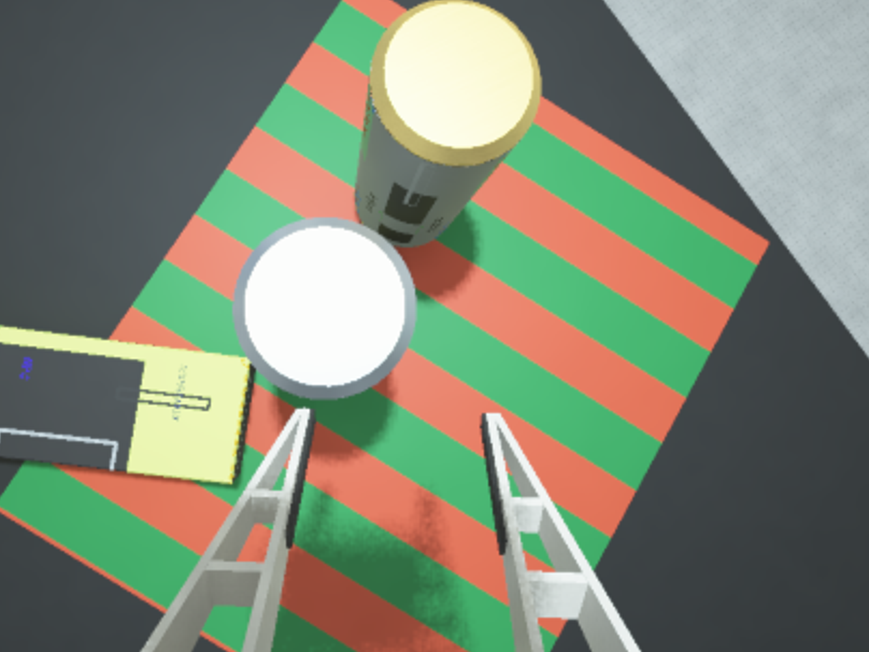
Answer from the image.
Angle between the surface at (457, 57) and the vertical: 90°
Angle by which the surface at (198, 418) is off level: 0°
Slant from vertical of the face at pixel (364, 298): 90°
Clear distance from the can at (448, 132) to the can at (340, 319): 27 mm
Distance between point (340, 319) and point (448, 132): 64 mm
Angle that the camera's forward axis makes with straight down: 11°
